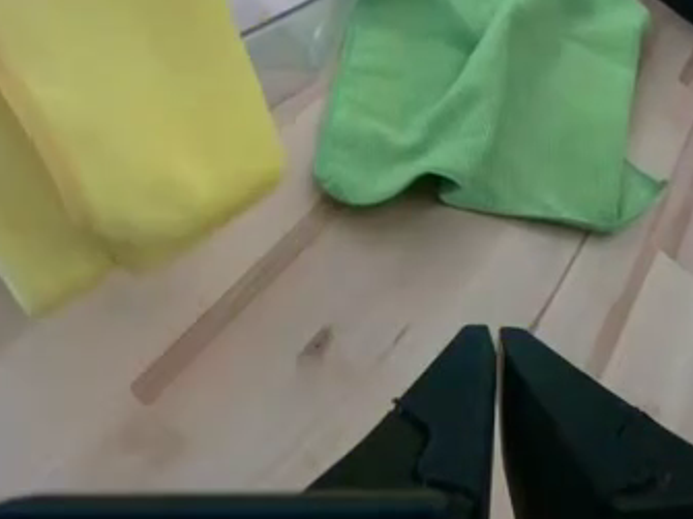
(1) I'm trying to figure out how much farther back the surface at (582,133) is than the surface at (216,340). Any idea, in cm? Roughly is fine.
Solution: 13
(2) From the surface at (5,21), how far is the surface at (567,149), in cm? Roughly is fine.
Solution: 33
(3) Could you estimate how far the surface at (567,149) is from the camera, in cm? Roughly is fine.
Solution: 42
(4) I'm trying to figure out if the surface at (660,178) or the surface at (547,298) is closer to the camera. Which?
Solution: surface at (547,298)
